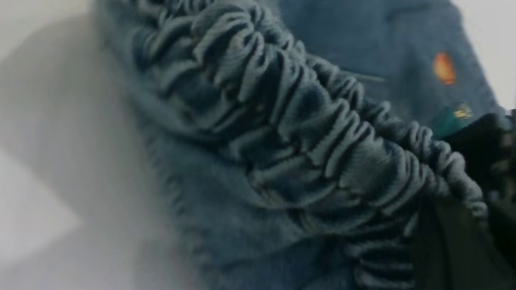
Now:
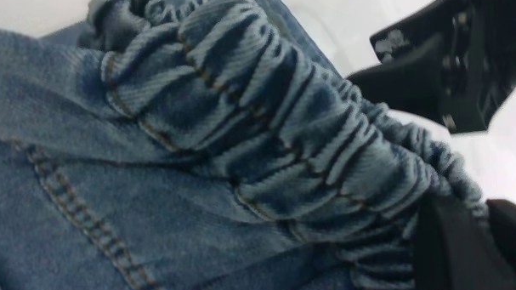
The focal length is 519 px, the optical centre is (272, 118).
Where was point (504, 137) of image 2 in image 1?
out of view
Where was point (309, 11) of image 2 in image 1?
[476, 23]
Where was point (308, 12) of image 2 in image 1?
[475, 24]
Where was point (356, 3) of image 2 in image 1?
[511, 29]
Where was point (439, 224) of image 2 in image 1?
on the gripper
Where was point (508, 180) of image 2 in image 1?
out of view
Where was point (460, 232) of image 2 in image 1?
on the gripper
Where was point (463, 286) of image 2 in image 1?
on the gripper
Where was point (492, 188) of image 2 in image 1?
out of view
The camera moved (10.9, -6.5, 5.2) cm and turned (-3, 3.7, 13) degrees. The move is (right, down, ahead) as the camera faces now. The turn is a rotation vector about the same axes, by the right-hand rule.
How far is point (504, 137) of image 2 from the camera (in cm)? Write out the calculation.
In image 1: out of view, so can't triangulate
Depth ≈ 63.7 cm
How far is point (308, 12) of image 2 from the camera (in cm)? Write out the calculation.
In image 1: (475, 24)
Lens distortion: small
Without the rotation = (475, 24) rotated by (3, -3.7, -13) degrees = (411, -41)
Disparity in x = 411 - 308 = 103 px
Pixels from centre = 411 - 272 = 139 px
Depth = (focal length * move right - pixels from centre * move ahead) / disparity = (519 * 10.9 - 139 * 5.2) / 103 = (5657.1 - 722.8) / 103 = 4934.3 / 103 = 47.9 cm
